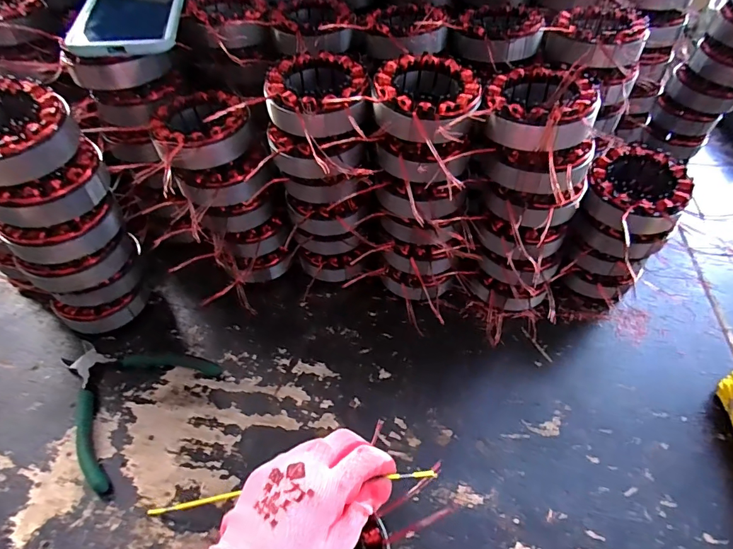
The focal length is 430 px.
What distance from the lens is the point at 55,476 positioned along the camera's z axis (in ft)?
1.171

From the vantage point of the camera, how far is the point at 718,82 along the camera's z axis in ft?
1.758

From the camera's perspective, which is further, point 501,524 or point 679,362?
point 679,362

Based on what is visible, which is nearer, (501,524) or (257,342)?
(501,524)

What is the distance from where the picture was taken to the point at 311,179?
0.381 metres

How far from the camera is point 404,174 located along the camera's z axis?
349 mm

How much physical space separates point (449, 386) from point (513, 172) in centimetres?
20.9

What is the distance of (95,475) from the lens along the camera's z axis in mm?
354

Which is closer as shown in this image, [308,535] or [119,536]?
[308,535]

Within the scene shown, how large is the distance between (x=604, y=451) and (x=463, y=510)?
141 millimetres

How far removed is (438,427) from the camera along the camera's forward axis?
0.390 meters

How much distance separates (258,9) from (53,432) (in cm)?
44.5

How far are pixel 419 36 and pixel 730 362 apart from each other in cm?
44.8

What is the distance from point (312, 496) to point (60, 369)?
311 mm

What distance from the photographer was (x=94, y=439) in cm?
37.6

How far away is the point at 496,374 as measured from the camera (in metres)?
0.426

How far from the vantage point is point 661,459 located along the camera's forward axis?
37.3 centimetres

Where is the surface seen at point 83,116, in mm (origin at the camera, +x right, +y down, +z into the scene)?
(-258, -144, 388)

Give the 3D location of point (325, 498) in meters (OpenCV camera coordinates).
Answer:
(-0.025, 0.140, 0.264)

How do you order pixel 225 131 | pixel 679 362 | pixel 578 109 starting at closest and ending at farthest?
pixel 578 109
pixel 225 131
pixel 679 362

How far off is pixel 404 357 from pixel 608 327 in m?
0.223

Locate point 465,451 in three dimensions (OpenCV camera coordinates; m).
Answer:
(0.088, 0.157, 0.377)

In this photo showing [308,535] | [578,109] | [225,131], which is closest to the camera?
[308,535]
